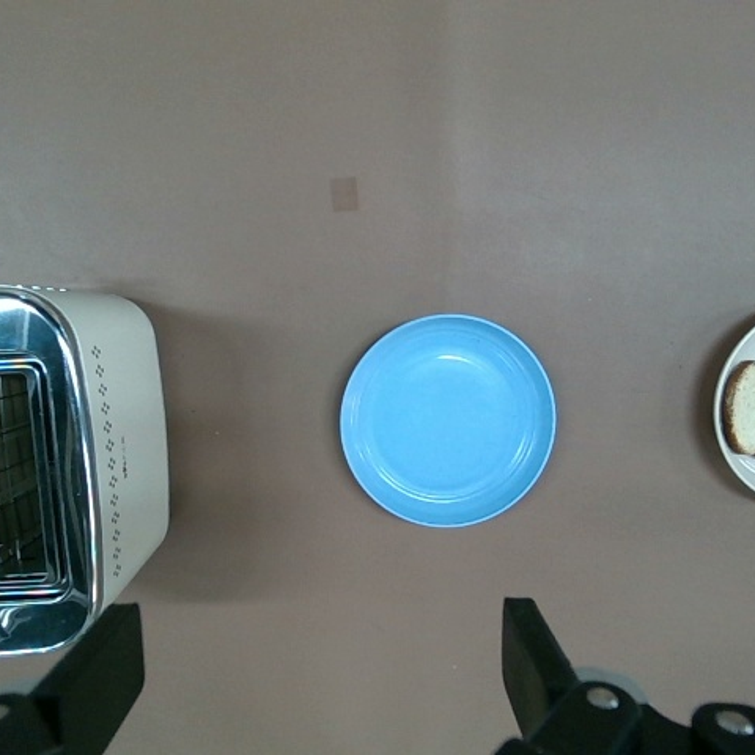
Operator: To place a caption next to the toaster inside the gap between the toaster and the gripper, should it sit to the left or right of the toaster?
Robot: Right
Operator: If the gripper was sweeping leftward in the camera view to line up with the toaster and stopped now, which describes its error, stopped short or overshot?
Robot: Stopped short
